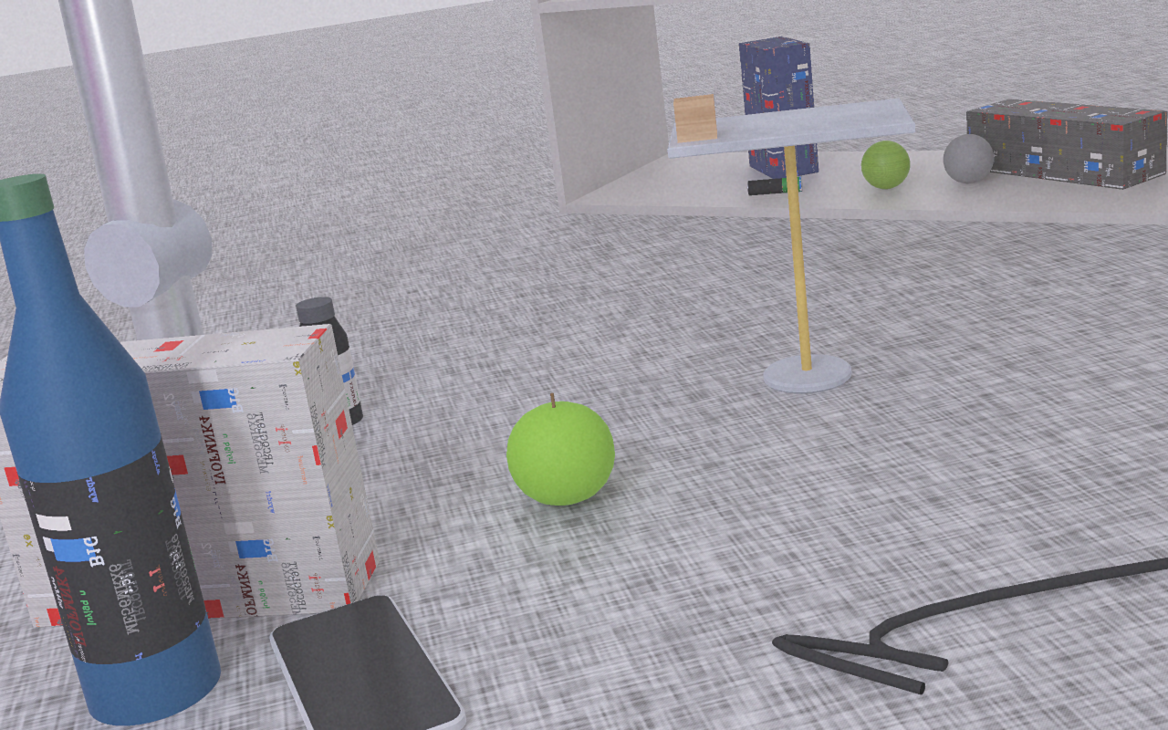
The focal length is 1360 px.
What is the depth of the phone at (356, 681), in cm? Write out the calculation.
Physical size ≈ 7.7 cm
Endpoints: (294, 701), (430, 658)
Size in the image = √((430 - 294)² + (701 - 658)²) = 143 px
Depth = focal length · physical size / size in the image = 1360 · 7.7 / 143 = 73.2 cm
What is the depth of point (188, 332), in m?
1.10
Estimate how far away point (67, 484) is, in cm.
70.6
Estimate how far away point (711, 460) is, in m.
0.99
